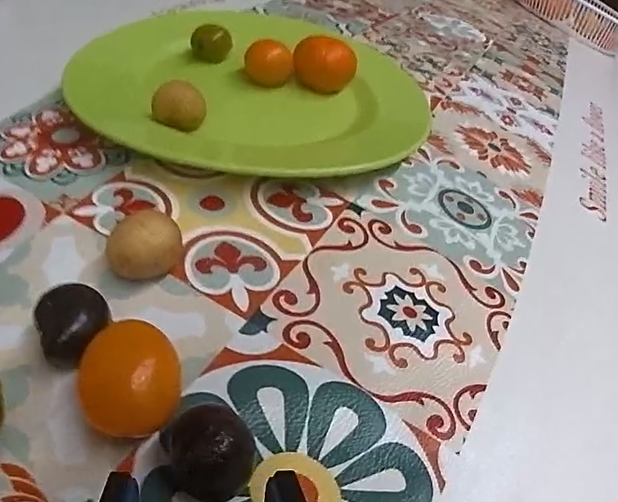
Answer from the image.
pixel x=548, y=292 z distance from camera (cm):
24
depth reading for pixel x=521, y=111 (cm):
40
foreground pick, pixel x=319, y=56 vs pixel x=286, y=31:
pixel x=319, y=56
pixel x=575, y=262 observed depth (cm):
27
pixel x=539, y=33 distance from lens (cm):
68
d(pixel x=548, y=292, pixel x=575, y=262) (cm):
4
